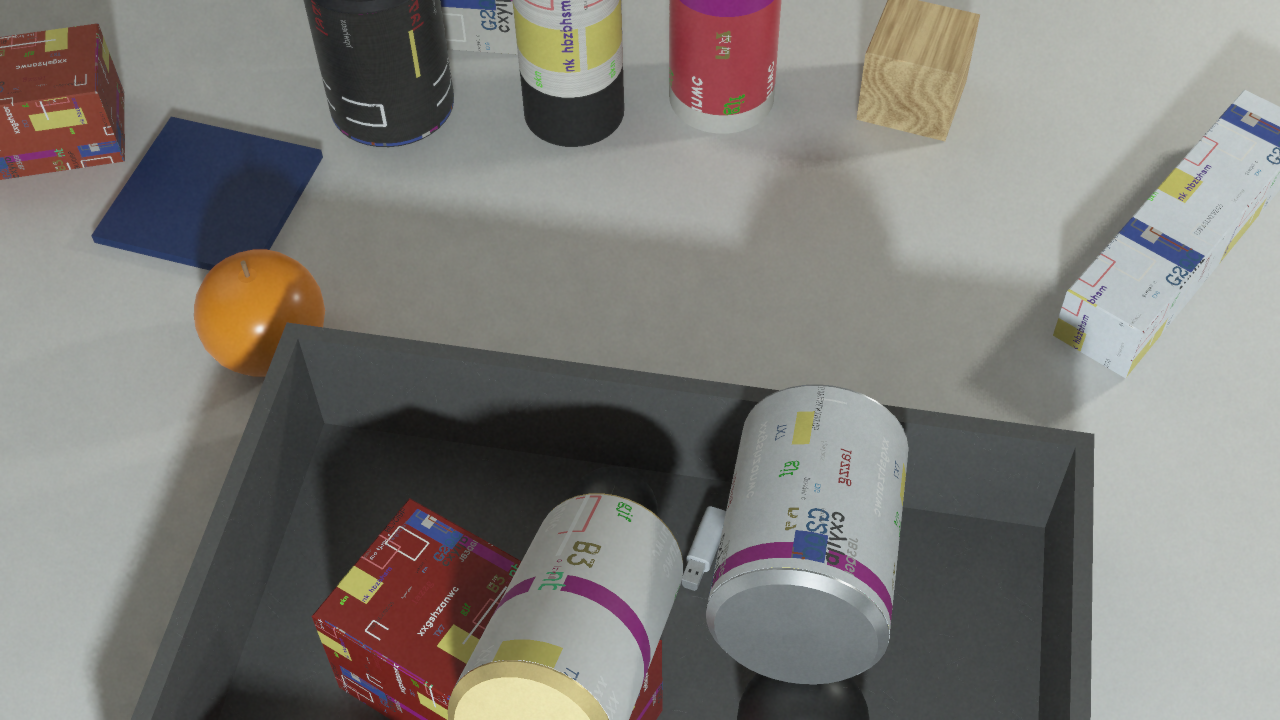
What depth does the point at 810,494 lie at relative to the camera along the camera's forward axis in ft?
2.10

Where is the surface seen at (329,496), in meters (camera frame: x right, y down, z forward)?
(-0.154, 0.068, 0.786)

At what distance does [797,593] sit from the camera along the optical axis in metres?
0.62

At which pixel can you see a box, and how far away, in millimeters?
(1175, 238), 830 millimeters

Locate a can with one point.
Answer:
(576, 618)

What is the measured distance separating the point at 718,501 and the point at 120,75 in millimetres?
471

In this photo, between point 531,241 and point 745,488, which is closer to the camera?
point 745,488

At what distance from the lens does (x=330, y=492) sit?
2.583 feet

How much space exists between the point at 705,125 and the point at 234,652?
0.41m

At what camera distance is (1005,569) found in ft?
2.48

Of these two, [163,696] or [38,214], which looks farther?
[38,214]

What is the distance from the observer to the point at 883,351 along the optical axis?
0.84m

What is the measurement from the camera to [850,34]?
983mm

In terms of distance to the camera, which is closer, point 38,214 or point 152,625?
point 152,625

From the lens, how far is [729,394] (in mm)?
731

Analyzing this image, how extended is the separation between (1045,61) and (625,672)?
1.747 ft

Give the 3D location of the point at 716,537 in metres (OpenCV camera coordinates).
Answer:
(0.036, 0.085, 0.757)

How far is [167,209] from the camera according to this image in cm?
89.6

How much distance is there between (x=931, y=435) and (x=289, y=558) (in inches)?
12.24
